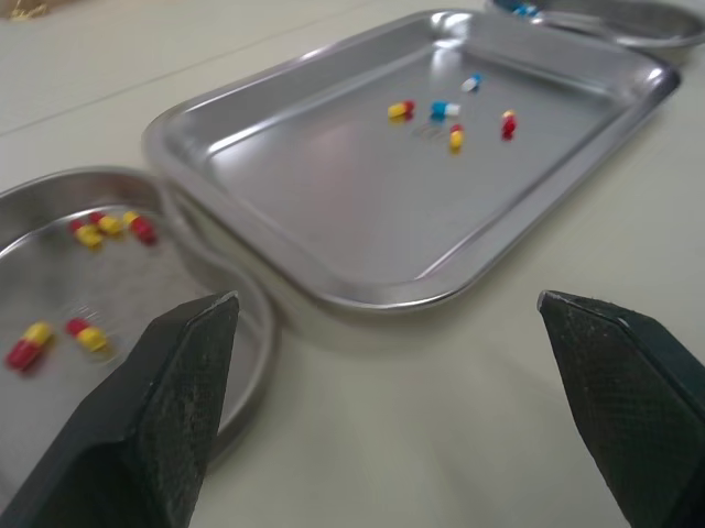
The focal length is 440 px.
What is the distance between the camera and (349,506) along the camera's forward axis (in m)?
0.127

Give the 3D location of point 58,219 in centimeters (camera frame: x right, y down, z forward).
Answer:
(-15.0, -2.3, 21.5)

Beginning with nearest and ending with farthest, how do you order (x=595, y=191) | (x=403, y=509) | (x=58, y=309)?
(x=403, y=509) < (x=58, y=309) < (x=595, y=191)

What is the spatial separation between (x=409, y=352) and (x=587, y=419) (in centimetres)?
8.3

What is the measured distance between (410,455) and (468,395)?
3.0cm

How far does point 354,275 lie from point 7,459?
0.445 ft

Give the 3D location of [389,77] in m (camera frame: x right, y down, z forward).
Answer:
(0.026, -0.144, 0.331)

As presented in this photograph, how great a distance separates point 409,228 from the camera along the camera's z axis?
8.27 inches

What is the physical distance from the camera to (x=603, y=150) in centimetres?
21.4

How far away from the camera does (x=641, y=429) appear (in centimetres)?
6.8

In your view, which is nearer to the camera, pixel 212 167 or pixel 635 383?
pixel 635 383

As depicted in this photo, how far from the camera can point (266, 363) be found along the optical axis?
13.7cm

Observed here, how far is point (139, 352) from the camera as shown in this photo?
68 mm

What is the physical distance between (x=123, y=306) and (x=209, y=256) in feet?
0.164

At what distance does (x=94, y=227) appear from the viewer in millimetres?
210

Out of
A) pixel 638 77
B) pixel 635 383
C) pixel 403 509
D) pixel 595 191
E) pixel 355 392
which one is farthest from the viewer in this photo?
pixel 638 77

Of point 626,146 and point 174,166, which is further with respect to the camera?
point 626,146

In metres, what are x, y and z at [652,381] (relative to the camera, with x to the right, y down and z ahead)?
(0.046, 0.018, 0.066)

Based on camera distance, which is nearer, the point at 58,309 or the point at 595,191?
the point at 58,309

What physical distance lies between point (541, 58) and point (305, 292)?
11.34 inches

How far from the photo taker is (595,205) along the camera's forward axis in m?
0.221

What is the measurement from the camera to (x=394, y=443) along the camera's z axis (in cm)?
14.0
